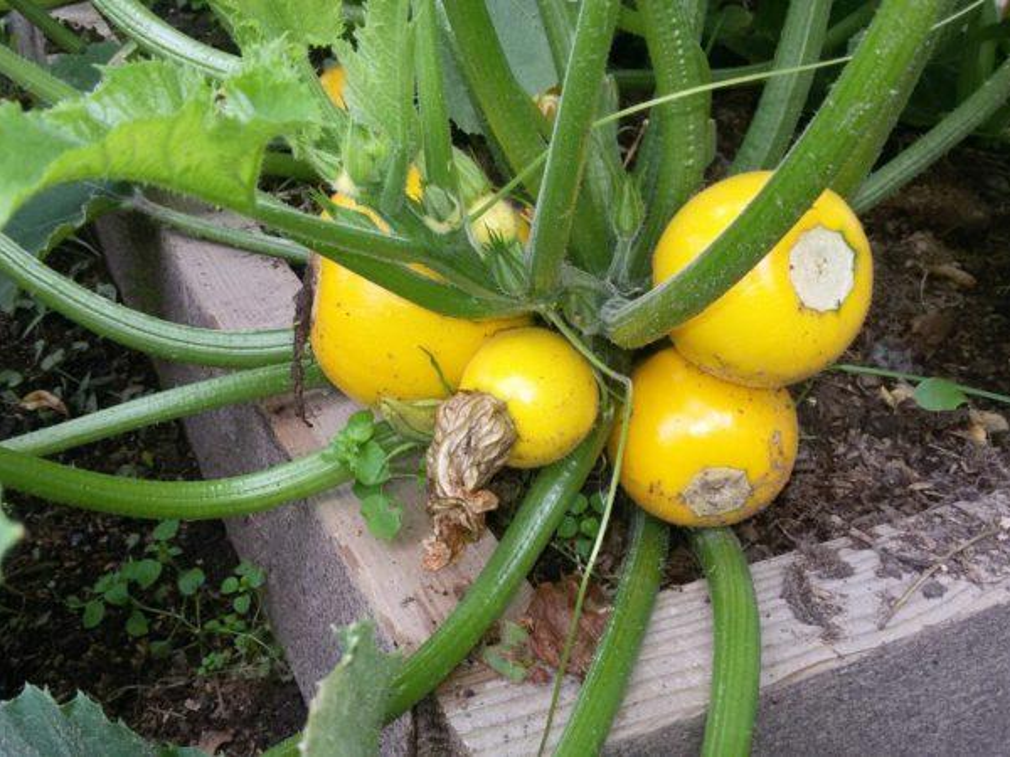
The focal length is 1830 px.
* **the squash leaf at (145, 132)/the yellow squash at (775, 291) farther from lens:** The yellow squash.
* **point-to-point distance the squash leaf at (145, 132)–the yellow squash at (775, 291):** 0.340 meters.
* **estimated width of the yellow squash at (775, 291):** 0.099 meters.
